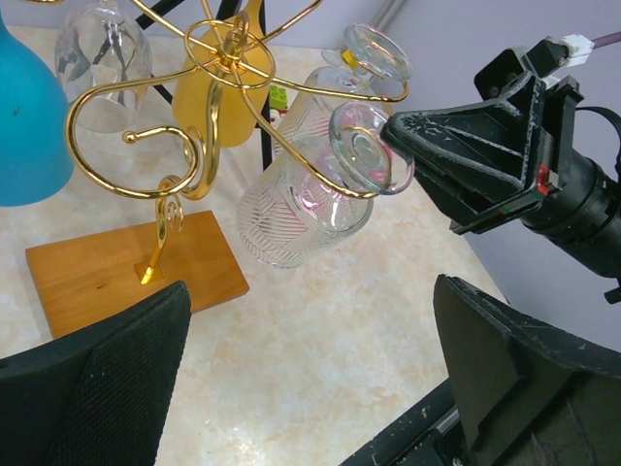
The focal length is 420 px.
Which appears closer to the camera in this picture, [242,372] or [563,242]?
[563,242]

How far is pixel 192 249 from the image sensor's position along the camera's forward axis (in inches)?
20.28

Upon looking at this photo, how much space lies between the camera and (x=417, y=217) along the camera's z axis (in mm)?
797

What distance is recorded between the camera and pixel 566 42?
30.2cm

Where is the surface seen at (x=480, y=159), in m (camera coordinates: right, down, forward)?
(0.100, -0.043, 0.242)

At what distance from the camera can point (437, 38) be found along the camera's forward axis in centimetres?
86.6

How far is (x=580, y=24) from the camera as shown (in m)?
0.671

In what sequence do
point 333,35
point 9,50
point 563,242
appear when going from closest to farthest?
point 9,50
point 563,242
point 333,35

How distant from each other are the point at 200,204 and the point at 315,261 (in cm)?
18.5

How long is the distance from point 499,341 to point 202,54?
23.4 centimetres

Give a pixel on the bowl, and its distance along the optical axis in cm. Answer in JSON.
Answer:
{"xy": [297, 209], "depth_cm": 24.2}

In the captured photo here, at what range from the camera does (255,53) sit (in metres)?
0.274

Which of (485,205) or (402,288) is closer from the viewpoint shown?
(485,205)

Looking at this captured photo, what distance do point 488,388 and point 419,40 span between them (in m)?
0.932

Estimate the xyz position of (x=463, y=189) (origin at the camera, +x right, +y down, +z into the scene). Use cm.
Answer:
(9.2, -2.6, 24.9)

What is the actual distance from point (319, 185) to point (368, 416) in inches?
16.05

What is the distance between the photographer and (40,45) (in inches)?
23.03

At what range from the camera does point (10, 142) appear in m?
0.237
